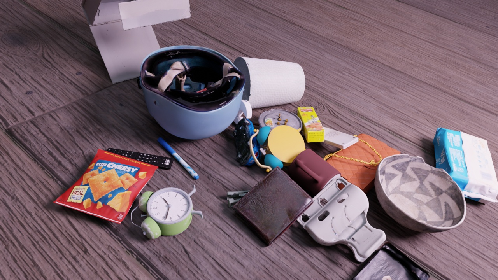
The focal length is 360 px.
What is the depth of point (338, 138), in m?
0.835
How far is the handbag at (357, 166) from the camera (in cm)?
79.9
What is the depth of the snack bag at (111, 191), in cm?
67.1
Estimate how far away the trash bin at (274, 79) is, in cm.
92.3
